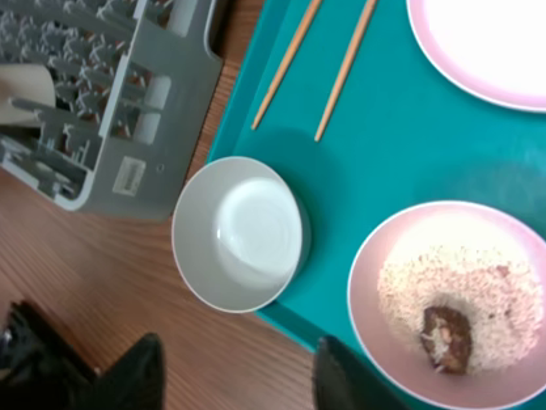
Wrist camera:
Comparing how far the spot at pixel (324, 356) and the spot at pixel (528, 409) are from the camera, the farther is the spot at pixel (528, 409).
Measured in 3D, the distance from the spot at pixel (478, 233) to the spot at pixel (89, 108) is 394 mm.
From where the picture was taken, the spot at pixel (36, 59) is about 511 mm away.
